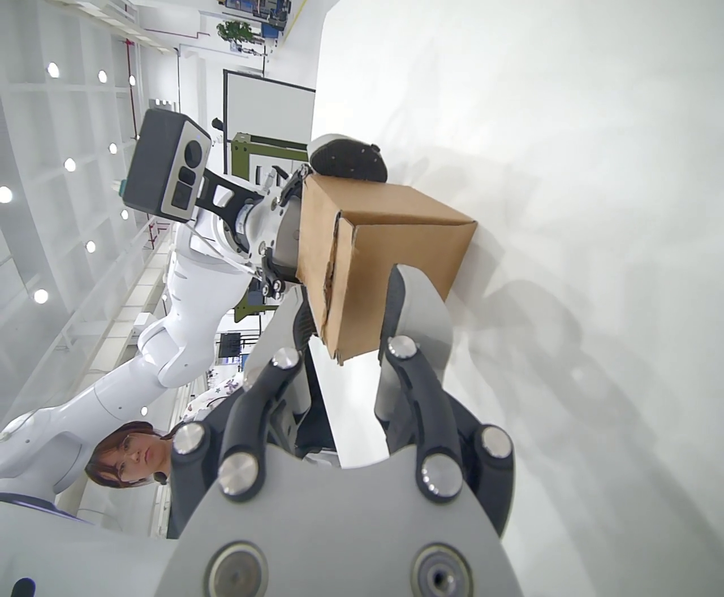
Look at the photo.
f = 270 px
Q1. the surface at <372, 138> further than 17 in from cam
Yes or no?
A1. no

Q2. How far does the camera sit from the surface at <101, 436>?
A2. about 0.429 m

